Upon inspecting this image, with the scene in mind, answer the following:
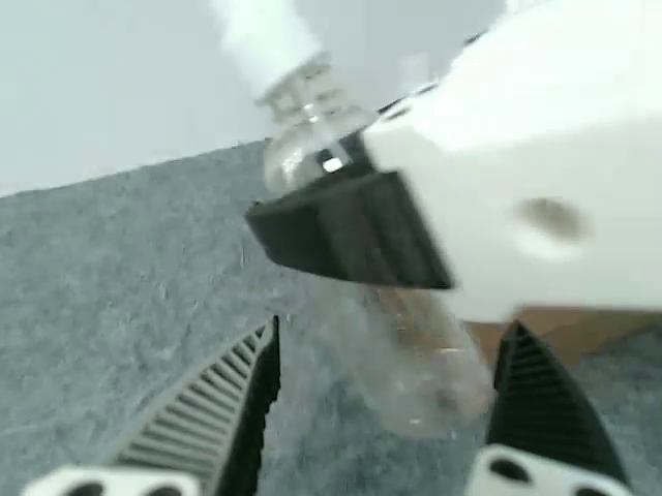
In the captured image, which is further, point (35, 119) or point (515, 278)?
point (35, 119)

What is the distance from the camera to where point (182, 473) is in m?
0.076

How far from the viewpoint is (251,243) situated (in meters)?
0.326

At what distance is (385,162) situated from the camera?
0.259 ft

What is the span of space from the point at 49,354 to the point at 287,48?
0.797 feet

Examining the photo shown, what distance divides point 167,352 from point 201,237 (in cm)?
9.6

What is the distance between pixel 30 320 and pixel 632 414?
34.1cm

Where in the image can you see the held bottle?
(414, 350)

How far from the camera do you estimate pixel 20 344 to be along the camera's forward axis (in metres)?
0.277

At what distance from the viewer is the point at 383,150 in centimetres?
7.8

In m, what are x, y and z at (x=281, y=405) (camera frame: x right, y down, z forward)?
(-0.025, 0.079, 0.242)

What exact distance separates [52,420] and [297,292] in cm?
14.7

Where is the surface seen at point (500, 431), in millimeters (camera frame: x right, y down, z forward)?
(31, 33, 86)

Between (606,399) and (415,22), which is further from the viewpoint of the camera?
(415,22)

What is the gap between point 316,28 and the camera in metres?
0.410

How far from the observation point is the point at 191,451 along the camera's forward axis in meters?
0.081

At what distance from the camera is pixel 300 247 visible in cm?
11.3

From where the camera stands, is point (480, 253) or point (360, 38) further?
point (360, 38)
